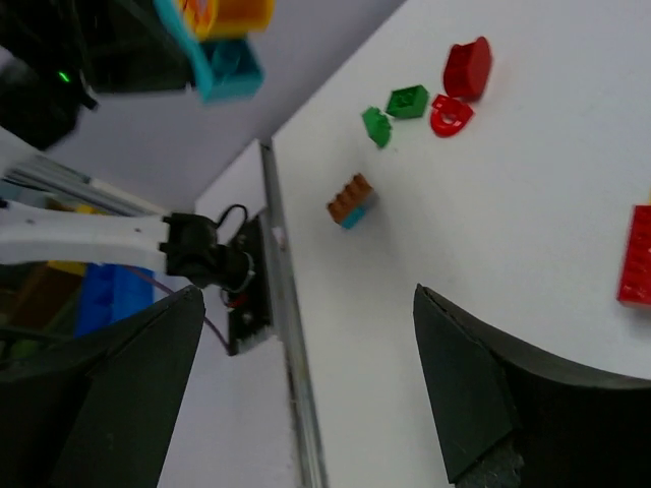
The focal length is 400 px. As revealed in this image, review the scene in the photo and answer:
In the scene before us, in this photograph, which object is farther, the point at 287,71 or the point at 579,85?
the point at 287,71

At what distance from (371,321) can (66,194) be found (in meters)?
0.626

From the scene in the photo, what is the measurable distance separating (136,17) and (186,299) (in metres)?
0.177

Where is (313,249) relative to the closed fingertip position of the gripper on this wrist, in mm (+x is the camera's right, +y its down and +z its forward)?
(-11, -17, 411)

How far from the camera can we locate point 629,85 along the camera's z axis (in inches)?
13.21

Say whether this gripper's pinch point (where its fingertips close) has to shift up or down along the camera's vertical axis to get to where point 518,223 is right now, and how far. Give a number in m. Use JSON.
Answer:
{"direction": "up", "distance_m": 0.041}

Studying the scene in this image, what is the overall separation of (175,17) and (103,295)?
90.1cm

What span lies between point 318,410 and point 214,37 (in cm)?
39.0

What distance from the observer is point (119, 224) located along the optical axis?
0.515m

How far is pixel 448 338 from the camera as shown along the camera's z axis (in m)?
0.109

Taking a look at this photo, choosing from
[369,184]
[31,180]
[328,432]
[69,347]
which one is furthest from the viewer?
[31,180]

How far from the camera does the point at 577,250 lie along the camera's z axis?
32.1cm

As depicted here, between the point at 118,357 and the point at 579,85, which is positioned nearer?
the point at 118,357

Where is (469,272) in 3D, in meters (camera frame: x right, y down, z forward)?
(0.137, 0.022, 0.381)

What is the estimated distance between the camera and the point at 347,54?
2.294 ft

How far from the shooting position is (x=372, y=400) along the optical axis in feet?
1.340

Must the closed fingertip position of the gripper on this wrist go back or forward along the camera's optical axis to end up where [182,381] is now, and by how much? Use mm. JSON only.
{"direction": "back", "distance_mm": 22}

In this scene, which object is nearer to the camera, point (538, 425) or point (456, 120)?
point (538, 425)

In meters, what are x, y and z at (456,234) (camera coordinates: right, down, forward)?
(0.133, -0.016, 0.406)

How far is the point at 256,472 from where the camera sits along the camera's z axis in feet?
1.589

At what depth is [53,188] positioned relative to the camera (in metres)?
0.707

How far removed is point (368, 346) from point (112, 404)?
1.211 feet

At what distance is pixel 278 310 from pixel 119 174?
0.491 meters

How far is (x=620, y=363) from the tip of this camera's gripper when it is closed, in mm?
256

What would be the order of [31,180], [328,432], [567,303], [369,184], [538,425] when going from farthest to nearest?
[31,180]
[369,184]
[328,432]
[567,303]
[538,425]

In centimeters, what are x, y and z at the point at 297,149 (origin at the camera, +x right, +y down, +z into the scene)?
(-4.9, -17.2, 68.5)

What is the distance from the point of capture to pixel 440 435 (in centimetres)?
11.6
